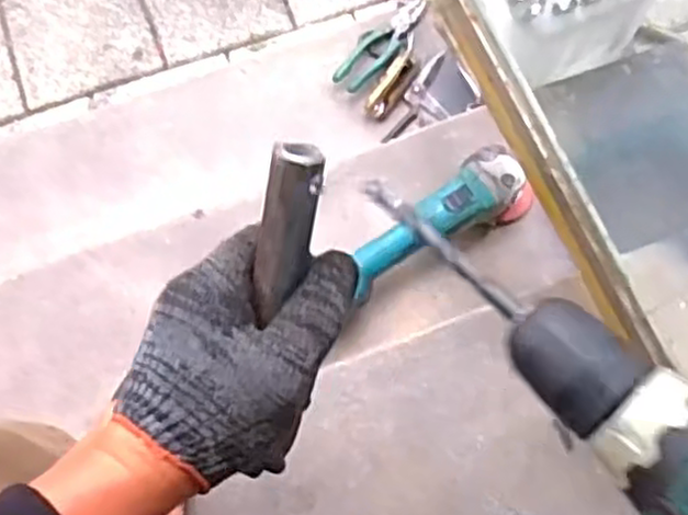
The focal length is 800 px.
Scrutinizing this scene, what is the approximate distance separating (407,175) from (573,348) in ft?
2.441

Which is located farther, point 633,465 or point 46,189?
point 46,189

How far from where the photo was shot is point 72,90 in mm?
1429

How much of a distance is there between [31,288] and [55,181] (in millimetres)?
229

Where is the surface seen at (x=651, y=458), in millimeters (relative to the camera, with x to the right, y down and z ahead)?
(106, 69, 280)

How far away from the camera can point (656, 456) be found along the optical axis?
0.280 metres

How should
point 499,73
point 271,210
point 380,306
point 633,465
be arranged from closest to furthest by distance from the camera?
point 633,465, point 271,210, point 499,73, point 380,306

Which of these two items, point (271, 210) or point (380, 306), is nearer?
point (271, 210)

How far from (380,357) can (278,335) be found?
51.0cm

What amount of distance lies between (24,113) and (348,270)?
117.0 centimetres

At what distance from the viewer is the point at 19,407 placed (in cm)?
100.8

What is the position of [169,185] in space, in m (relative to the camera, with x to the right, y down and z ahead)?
(-0.261, -0.109, 1.204)

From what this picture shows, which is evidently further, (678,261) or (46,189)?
(46,189)

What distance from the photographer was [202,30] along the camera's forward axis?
1462 mm

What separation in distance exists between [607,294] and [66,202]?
791 millimetres

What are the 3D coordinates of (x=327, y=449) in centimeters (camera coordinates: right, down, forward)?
(-1.6, 19.4, 83.8)

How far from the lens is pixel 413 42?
1.215 m

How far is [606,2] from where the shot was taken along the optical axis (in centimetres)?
95.9

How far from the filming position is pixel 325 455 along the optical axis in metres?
0.836

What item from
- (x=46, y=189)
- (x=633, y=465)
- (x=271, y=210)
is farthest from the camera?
(x=46, y=189)

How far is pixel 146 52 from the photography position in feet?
4.747

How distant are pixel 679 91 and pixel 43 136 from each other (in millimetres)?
910

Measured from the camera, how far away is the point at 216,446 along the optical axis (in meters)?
0.373
